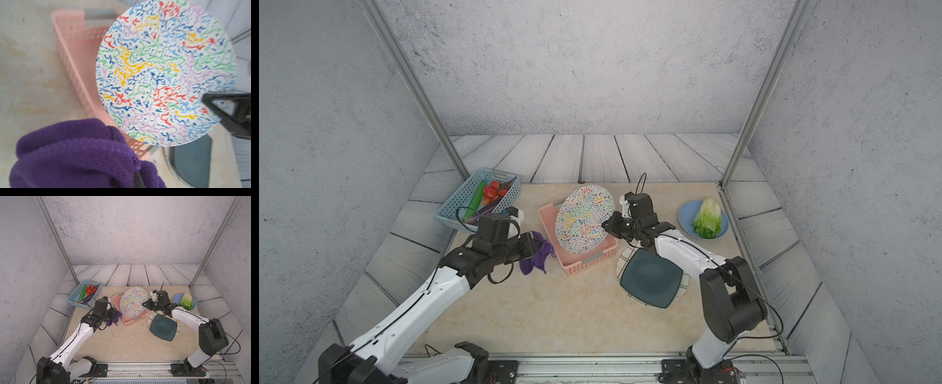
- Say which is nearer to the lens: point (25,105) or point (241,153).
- point (25,105)
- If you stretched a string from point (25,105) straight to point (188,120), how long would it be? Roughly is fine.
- 30 cm
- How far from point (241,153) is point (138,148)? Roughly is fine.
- 66 cm
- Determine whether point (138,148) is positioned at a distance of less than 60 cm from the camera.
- yes
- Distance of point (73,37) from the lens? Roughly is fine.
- 27 cm
